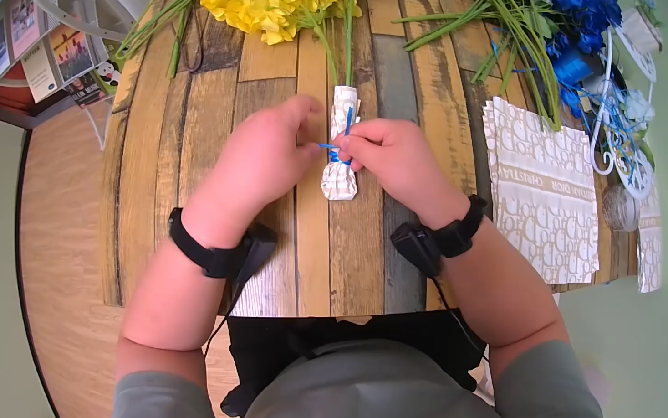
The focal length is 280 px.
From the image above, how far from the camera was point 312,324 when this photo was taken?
1.519 ft

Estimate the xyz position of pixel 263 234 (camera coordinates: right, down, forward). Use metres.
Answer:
(-0.076, 0.027, 0.297)

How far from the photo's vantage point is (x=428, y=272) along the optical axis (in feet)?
1.038

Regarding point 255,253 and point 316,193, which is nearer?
point 255,253

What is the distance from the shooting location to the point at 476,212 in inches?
10.89

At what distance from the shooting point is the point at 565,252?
13.56 inches

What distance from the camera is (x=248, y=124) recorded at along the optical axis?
257mm

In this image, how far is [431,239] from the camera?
297mm

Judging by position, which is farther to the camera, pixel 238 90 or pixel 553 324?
pixel 238 90

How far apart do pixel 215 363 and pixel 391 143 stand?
3.918ft

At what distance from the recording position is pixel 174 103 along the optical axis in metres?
0.358

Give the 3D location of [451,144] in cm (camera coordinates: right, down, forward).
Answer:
(16.5, -9.5, 36.7)

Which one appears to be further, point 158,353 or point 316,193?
point 316,193

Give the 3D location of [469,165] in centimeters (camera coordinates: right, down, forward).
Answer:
(19.2, -6.6, 36.4)

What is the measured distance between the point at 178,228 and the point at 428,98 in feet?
1.200

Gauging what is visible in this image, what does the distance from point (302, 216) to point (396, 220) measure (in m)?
0.119

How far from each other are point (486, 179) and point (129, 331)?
1.666 feet

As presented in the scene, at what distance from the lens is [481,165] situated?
36.4cm

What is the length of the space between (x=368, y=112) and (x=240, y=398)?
55.4 cm

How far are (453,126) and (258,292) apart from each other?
354mm

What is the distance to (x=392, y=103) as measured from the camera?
36.9 centimetres
